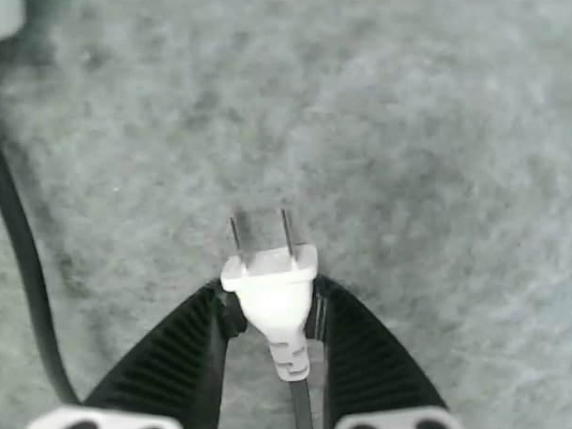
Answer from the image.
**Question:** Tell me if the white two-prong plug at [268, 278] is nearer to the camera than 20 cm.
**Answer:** Yes.

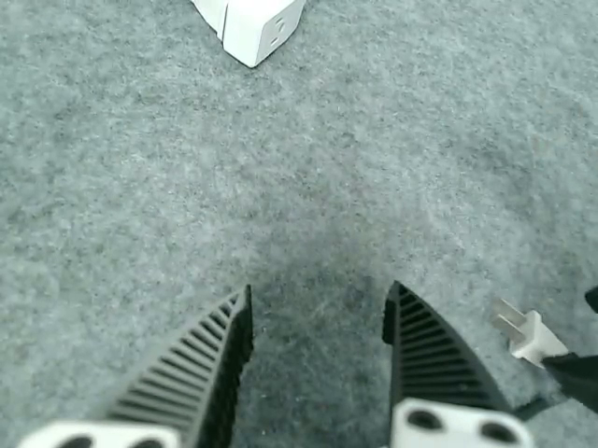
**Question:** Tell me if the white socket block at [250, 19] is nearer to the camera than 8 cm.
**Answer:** No.

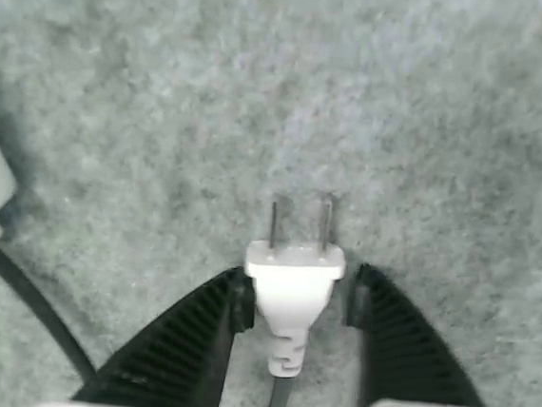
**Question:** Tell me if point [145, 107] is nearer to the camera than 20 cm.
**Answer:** Yes.

